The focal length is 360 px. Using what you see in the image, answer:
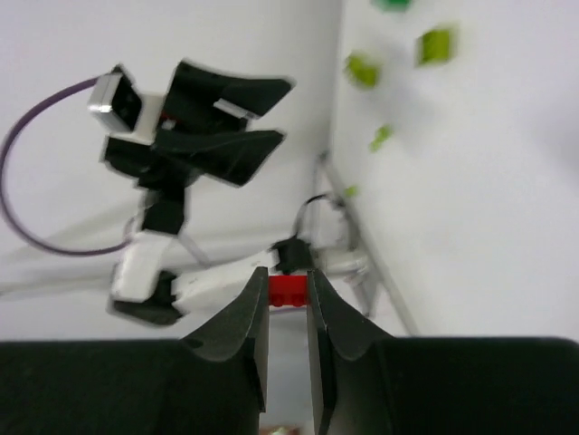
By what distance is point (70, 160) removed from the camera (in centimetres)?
83.5

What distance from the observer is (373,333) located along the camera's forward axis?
0.080 m

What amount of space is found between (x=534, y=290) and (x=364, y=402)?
30.9 cm

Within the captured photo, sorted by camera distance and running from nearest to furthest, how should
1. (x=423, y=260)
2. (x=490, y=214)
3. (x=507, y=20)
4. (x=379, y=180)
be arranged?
(x=507, y=20), (x=490, y=214), (x=423, y=260), (x=379, y=180)

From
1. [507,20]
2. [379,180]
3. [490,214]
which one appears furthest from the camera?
[379,180]

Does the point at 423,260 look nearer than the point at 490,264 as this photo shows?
No

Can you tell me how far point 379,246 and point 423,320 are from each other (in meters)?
0.155

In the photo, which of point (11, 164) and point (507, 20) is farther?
point (11, 164)

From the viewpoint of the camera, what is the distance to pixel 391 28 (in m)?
0.477

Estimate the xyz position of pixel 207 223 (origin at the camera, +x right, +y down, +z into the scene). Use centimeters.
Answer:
(-25.5, 0.4, 102.7)

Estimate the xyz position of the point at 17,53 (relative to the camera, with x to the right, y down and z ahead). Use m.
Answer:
(-0.536, -0.323, 0.679)

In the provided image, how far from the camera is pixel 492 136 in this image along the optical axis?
317mm

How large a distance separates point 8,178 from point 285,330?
101.5 centimetres

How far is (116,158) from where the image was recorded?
403mm

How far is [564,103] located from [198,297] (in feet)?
1.886

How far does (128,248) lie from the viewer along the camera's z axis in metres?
0.532

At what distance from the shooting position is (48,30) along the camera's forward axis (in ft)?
2.178

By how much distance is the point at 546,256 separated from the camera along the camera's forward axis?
27.4 cm

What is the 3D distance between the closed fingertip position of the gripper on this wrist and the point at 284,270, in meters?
0.484

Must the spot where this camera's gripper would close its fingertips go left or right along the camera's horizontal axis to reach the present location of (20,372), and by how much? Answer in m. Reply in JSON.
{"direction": "left", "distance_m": 0.022}

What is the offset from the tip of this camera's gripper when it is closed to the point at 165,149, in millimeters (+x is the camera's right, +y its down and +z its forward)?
(-119, -88, 182)

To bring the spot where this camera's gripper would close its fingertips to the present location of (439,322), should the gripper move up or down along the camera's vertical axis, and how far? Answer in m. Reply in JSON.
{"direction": "down", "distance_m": 0.102}

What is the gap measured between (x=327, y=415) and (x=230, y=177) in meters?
0.320

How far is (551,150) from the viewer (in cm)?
26.1

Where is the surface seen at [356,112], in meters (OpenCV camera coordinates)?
(0.108, -0.192, 0.628)

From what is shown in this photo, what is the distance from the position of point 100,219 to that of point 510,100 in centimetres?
96.8

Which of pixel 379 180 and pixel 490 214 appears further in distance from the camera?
pixel 379 180
